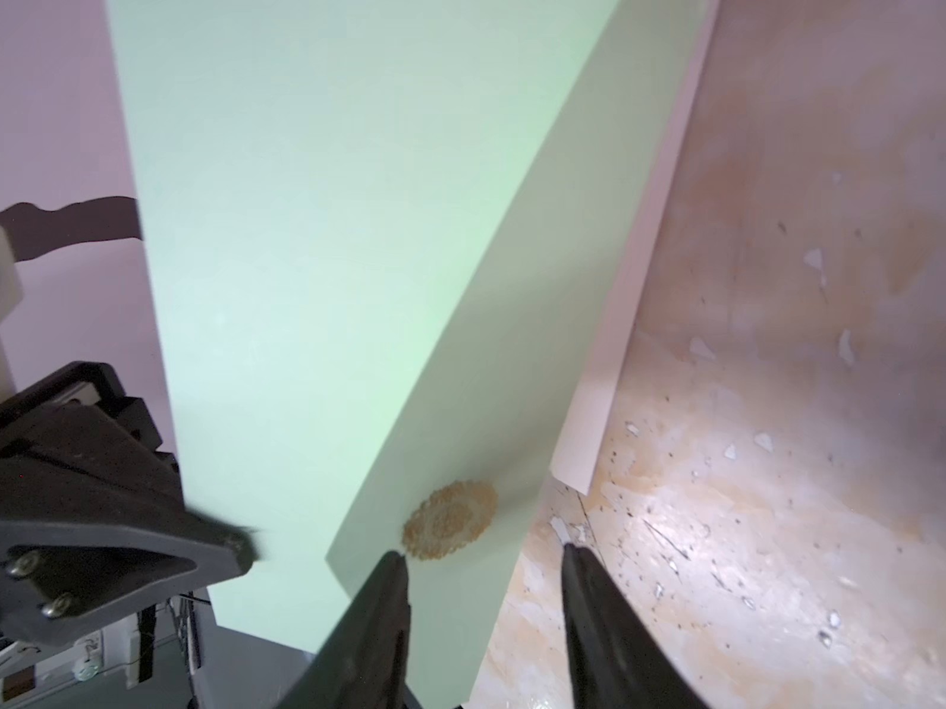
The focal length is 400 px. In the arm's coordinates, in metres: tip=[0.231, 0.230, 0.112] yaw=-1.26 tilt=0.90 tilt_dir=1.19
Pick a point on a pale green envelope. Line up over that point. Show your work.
Pale green envelope: pixel (393, 161)
Spot straight below the gripper: (656, 484)
Offset right in the picture ≈ 0.008 m (as if seen from straight overhead; perspective puts the point's pixel left of the landing spot)
Offset up in the picture ≈ 0.078 m
Picture right, in the arm's axes = (cos(yaw), sin(yaw)) = (cos(-1.26), sin(-1.26)) = (0.306, -0.952)
Picture up, in the arm's axes = (-sin(yaw), cos(yaw)) = (0.952, 0.306)
Move = offset right × picture right + offset up × picture up = 0.008 × (0.306, -0.952) + 0.078 × (0.952, 0.306) = (0.077, 0.016) m
New position = tip + move = (0.231, 0.230) + (0.077, 0.016) = (0.308, 0.246) m
Distance to move = √(0.077² + 0.016²) = 0.079 m
Already lined up (within 0.02 m)? 0.079 ≥ 0.02, so no
